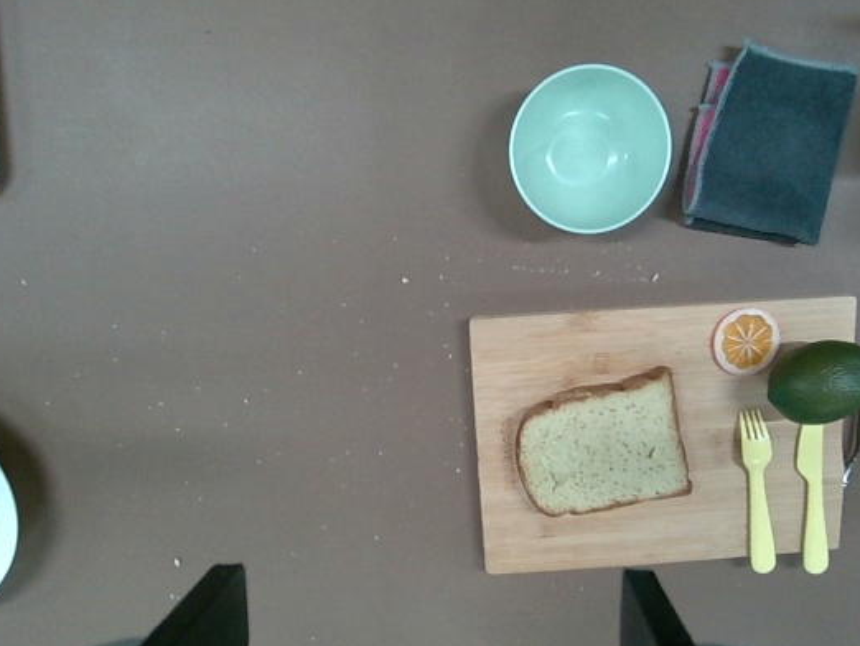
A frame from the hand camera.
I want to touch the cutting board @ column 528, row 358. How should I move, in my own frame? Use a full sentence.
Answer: Measured from the fingertips in the gripper frame, the cutting board @ column 528, row 358 lies 5.3 centimetres right, 1.1 centimetres up and 37.9 centimetres forward.
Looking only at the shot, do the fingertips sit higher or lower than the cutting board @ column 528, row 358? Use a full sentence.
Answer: The fingertips are lower in the shot.
